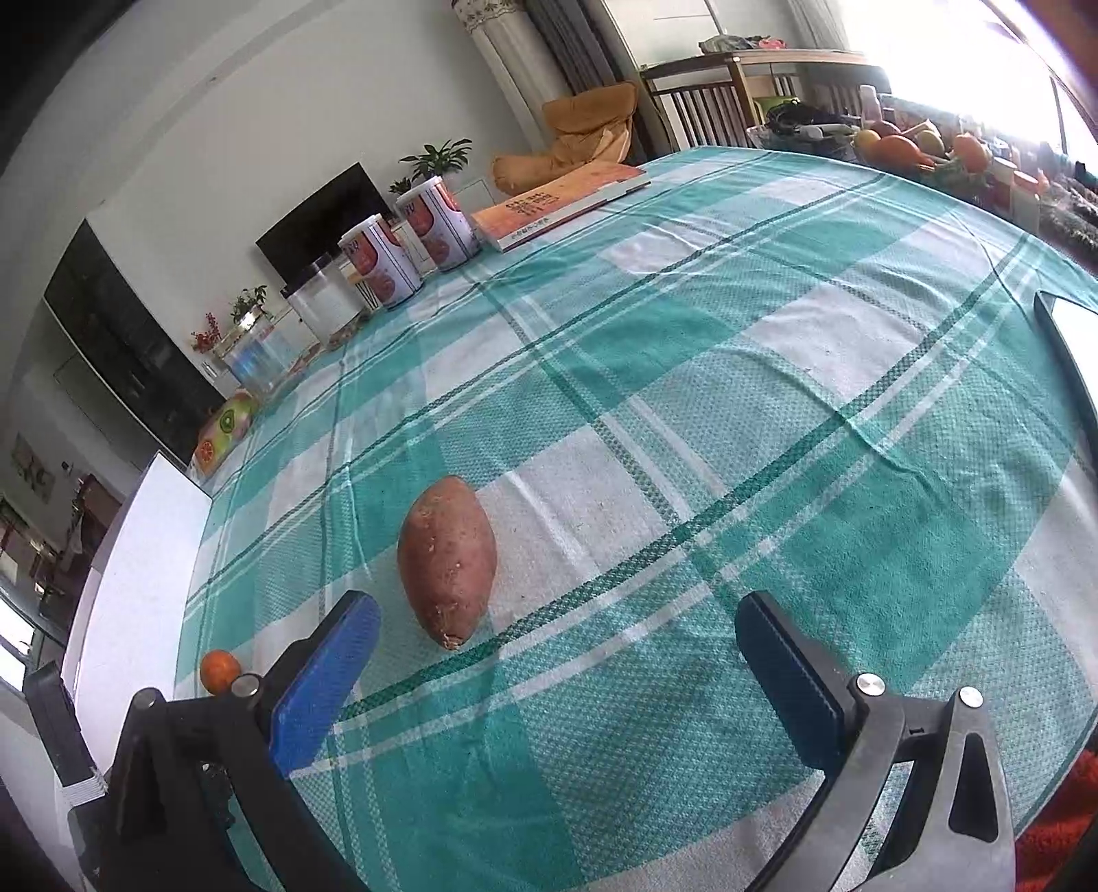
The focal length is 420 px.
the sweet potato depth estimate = 14.1 cm
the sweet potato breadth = 3.9 cm
